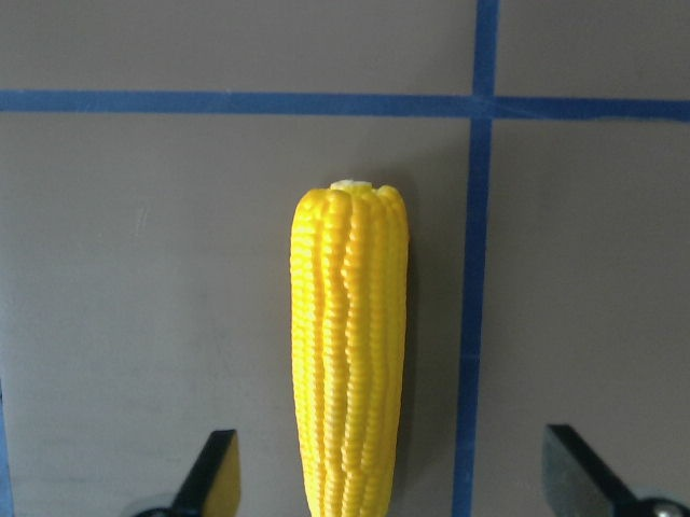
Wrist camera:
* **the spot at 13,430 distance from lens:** 25.4 cm
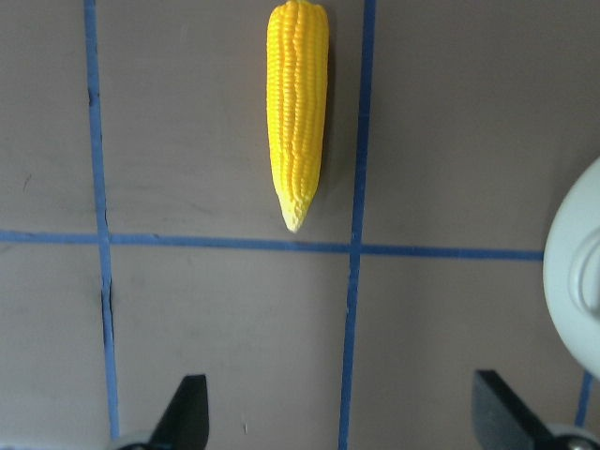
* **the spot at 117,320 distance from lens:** 42.8 cm
